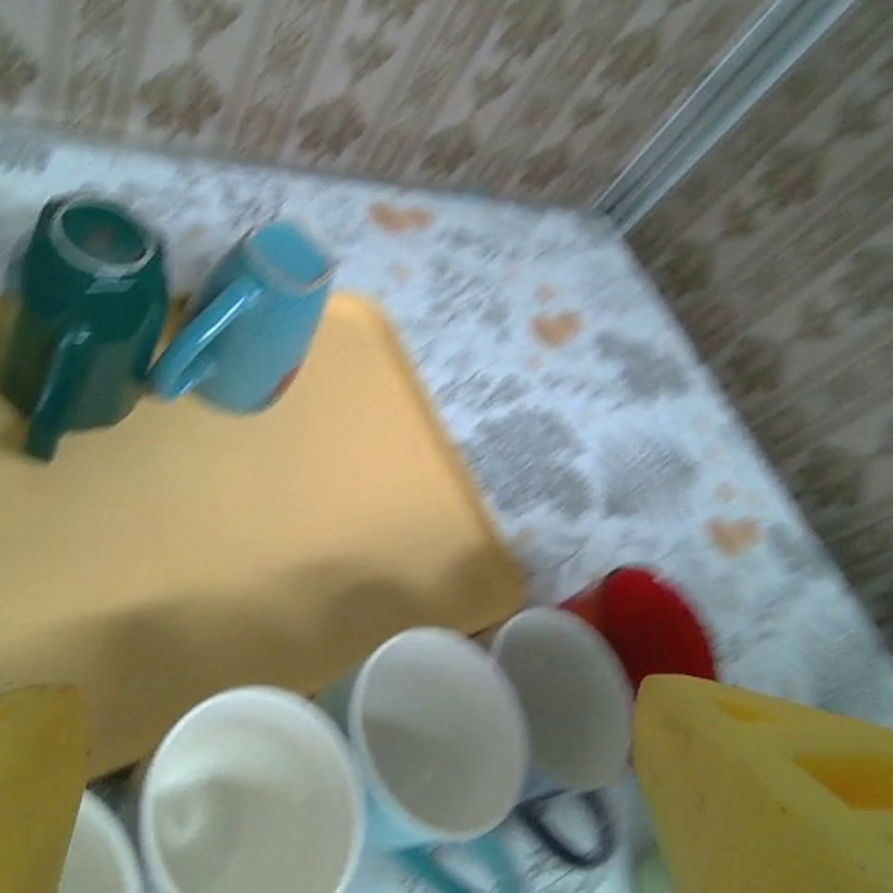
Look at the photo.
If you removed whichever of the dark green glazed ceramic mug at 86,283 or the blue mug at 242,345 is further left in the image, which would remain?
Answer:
The blue mug.
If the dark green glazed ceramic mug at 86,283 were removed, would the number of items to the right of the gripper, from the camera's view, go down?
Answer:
No.
